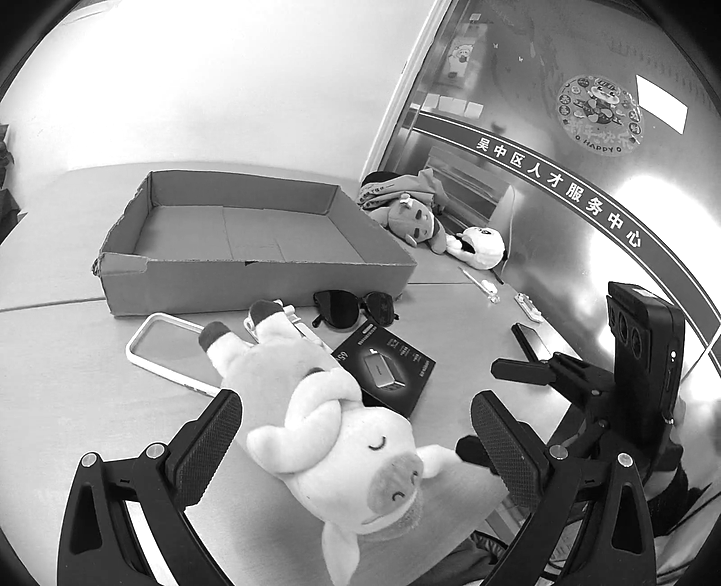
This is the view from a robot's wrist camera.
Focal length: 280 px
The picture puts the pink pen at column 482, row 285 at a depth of 68.3 centimetres.
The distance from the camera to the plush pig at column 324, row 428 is 15.3 centimetres.
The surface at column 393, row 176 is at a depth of 98.1 centimetres.
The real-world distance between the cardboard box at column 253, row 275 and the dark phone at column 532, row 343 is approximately 54.8 centimetres.
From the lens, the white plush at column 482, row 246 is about 73.2 centimetres away.
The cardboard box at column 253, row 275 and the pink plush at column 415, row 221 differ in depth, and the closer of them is the cardboard box.
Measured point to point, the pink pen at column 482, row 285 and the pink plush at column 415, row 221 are 24.5 centimetres apart.
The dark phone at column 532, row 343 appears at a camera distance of 50.7 centimetres.
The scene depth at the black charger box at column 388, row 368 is 27.9 centimetres.
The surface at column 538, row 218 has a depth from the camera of 72.4 centimetres.
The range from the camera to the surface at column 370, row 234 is 53.0 centimetres.
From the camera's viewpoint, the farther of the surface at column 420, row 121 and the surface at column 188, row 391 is the surface at column 420, row 121.
